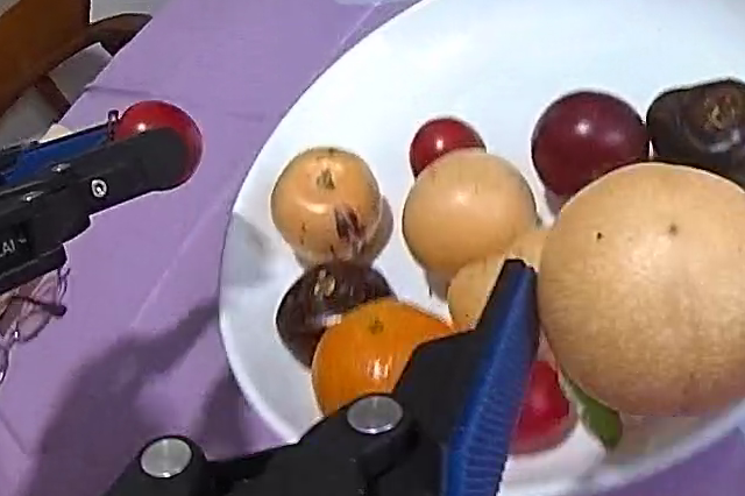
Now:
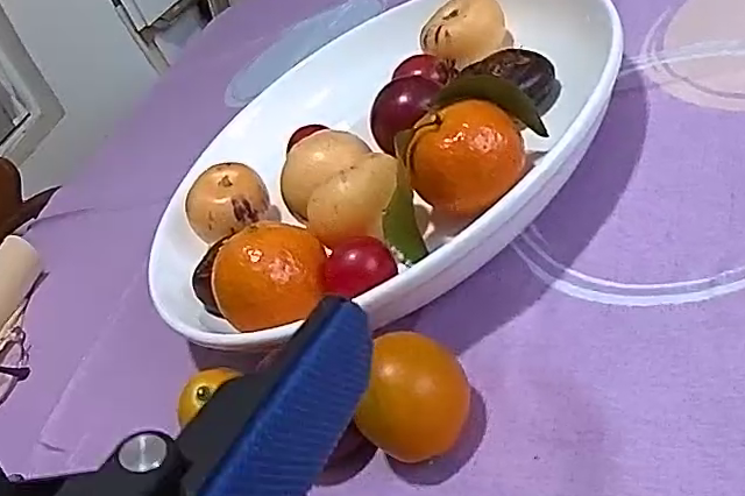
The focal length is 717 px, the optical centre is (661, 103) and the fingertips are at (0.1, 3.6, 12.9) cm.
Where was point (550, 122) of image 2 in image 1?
out of view
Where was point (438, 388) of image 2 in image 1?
out of view
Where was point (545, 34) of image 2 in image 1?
out of view
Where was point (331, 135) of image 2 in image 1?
[479, 163]
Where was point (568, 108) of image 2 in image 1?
out of view
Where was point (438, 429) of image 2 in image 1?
out of view
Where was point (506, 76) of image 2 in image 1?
[729, 130]
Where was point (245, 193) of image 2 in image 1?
[351, 201]
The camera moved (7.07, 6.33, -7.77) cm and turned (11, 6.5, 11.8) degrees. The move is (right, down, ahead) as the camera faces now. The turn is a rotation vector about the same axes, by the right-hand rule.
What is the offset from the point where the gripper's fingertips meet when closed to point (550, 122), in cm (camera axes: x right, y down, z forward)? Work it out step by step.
Match in image 1: out of view, so can't triangulate
Estimated depth ≈ 30.7 cm
Right of the camera = (x − centre x) × depth ÷ focal length = (550 − 661) × 30.7 ÷ 717 = -4.8 cm
Down from the camera = (y − centre y) × depth ÷ focal length = (122 − 103) × 30.7 ÷ 717 = 0.8 cm
From the fingertips = (right, down, depth) − fingertips = (-4.8, 0.8, 30.7) − (0.1, 3.6, 12.9) = (-4.9, -2.8, 17.8) cm
Is that point where the fingertips would close? no
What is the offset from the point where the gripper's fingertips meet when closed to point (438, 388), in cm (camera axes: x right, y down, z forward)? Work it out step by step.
Match in image 1: out of view, so can't triangulate
Estimated depth ≈ 18.5 cm
Right of the camera ≈ -6.3 cm
Down from the camera ≈ 8.1 cm
From the fingertips = (right, down, depth) − fingertips = (-6.3, 8.1, 18.5) − (0.1, 3.6, 12.9) = (-6.4, 4.5, 5.6) cm
Is that point where the fingertips would close? no
